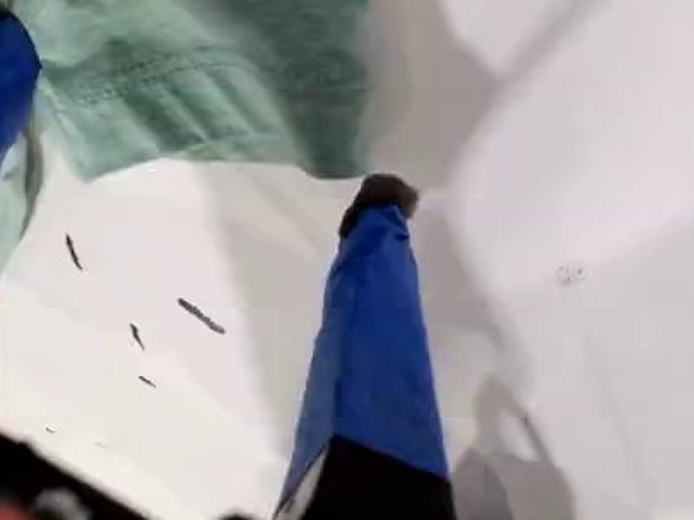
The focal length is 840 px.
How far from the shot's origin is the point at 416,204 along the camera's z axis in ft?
0.580

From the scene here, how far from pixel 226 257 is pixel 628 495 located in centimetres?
11.5

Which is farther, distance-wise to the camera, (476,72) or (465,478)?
(465,478)

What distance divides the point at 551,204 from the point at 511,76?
0.028m

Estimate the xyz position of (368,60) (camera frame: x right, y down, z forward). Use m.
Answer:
(0.004, -0.038, 0.160)

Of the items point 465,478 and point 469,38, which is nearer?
point 469,38

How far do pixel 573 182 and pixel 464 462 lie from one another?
0.285 ft

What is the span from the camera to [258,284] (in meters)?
0.203

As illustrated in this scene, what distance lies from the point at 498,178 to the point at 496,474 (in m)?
0.087

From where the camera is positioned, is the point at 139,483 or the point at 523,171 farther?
the point at 139,483

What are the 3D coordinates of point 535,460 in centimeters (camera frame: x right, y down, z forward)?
(4.7, 5.0, 21.0)

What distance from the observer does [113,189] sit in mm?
198

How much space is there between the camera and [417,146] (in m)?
0.169

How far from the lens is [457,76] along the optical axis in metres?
0.159

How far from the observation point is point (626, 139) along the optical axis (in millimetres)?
157

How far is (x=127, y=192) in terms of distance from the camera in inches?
7.77

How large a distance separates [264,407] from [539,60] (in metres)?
0.123

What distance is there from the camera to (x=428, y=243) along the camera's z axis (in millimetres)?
182

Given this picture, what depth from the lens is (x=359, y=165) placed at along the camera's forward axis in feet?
0.564

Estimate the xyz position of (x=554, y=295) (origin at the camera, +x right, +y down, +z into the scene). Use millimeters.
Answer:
(45, 8, 181)

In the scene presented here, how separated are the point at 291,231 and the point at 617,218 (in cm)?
7.1
